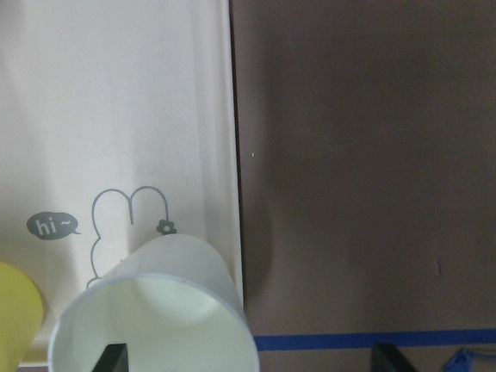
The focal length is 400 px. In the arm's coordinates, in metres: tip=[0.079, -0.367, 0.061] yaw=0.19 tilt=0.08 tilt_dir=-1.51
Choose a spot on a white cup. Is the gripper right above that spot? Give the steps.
White cup: at (170, 303)
Going straight down, the gripper lands at: (253, 351)
Gap right in the image ≈ -0.043 m
Gap up in the image ≈ -0.009 m, after correcting for the viewing angle (in raw pixels, the point is above the landing spot)
Image right, in the arm's axes = (cos(yaw), sin(yaw)) = (cos(0.19), sin(0.19)) = (0.982, 0.189)
Image up, in the arm's axes = (-sin(yaw), cos(yaw)) = (-0.189, 0.982)
Move = gap right × image right + gap up × image up = -0.043 × (0.982, 0.189) + (-0.009) × (-0.189, 0.982) = (-0.041, -0.017) m
Target = tip + move = (0.079, -0.367) + (-0.041, -0.017) = (0.038, -0.384) m
Length of the move = √((-0.041)² + (-0.017)²) = 0.044 m
Lined up (within 0.02 m)? 0.044 ≥ 0.02, so no
